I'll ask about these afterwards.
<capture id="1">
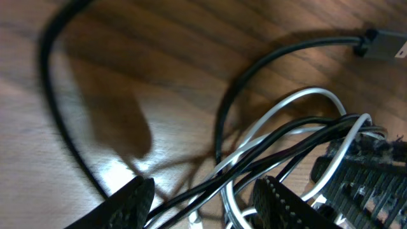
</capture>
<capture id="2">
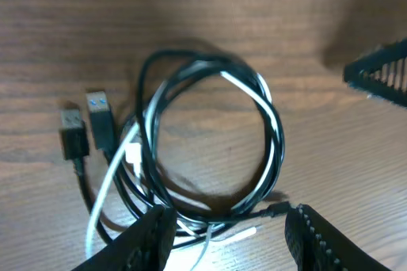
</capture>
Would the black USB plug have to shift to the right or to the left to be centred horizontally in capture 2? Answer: right
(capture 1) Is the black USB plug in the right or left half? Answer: right
